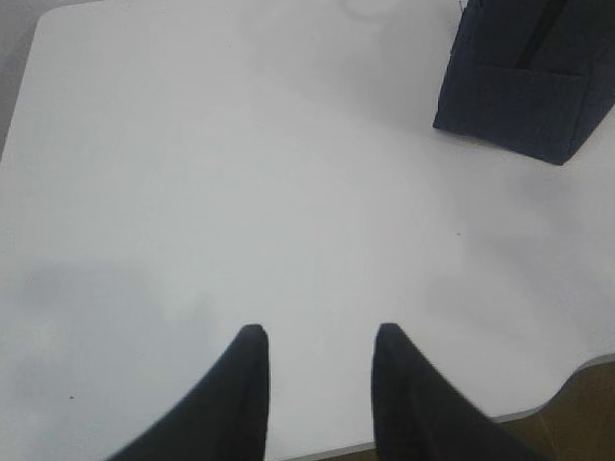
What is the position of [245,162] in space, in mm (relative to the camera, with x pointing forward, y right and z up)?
(503, -59, 65)

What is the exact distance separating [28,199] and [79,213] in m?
0.06

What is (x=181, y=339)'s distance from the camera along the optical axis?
0.40 metres

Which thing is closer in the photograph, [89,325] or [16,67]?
[89,325]

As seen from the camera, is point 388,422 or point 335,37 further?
point 335,37

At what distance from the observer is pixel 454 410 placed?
0.08 meters

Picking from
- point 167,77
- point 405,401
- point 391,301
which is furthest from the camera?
point 167,77

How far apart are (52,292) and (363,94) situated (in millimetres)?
347

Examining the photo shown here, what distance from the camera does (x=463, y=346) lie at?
379 millimetres

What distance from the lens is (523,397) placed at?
35.5 cm

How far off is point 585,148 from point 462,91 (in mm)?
130

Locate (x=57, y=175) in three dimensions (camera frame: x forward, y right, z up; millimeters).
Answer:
(509, -238, 53)

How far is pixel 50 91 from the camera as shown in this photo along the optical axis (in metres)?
0.59

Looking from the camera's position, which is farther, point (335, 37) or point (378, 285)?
point (335, 37)

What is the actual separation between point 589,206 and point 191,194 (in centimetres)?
34.3

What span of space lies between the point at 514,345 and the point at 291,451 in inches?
6.71

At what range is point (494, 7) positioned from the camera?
0.39m

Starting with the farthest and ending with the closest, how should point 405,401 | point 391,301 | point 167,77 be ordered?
point 167,77 > point 391,301 > point 405,401

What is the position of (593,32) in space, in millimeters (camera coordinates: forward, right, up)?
(379, 204, 141)

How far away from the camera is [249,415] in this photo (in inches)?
3.71

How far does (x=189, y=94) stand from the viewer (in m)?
0.57

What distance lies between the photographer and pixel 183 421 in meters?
0.08

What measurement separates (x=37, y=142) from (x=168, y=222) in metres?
0.19
